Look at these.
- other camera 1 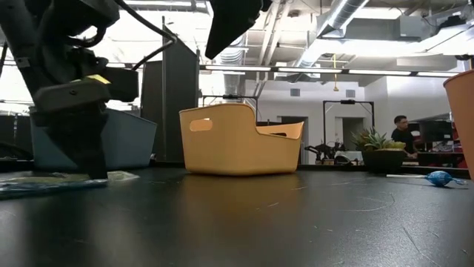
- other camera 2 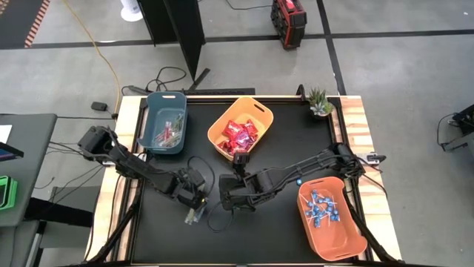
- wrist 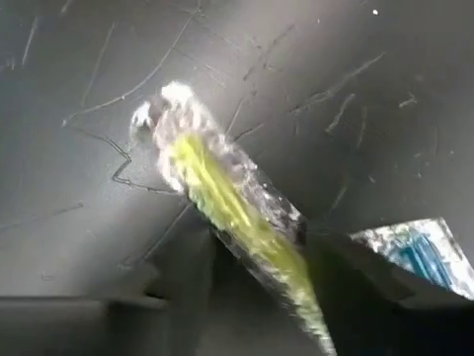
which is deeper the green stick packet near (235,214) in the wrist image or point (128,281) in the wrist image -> The green stick packet near (235,214) in the wrist image is further.
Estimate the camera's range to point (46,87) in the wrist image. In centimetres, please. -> That's 8.9 cm.
